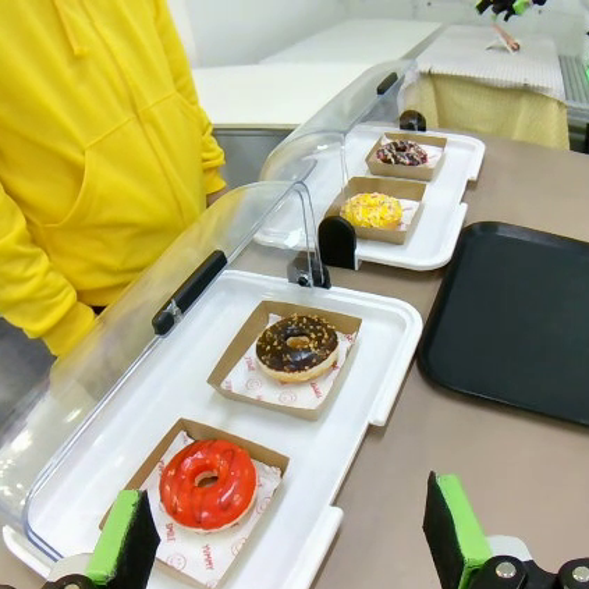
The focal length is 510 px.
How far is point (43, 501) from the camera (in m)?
0.492
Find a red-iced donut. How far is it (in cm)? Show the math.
Pixel: (209, 483)
Edges: (175, 520), (245, 450)
Size in the image = √((245 − 175)² + (520 − 450)²) = 99 px
True size ≈ 9.2 cm
Distance = focal length × true size / size in the image = 510 × 9.2 / 99 = 47.4 cm
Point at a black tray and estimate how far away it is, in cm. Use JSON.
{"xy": [527, 330], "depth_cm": 55.2}
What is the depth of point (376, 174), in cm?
85.8
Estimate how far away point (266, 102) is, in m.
1.298
